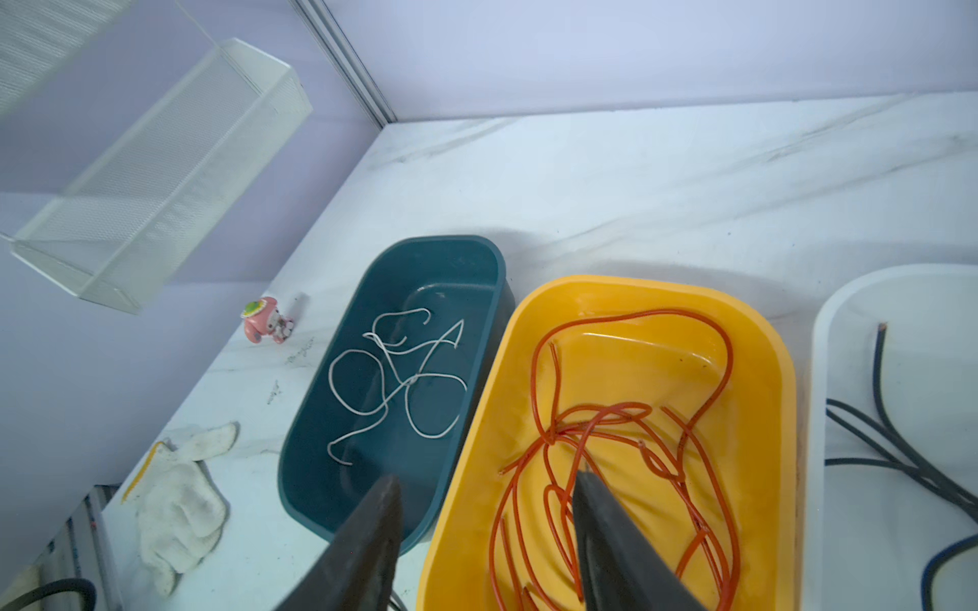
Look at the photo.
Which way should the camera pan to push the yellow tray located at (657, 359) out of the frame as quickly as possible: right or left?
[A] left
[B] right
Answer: A
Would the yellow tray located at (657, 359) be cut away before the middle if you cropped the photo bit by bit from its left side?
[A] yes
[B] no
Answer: B
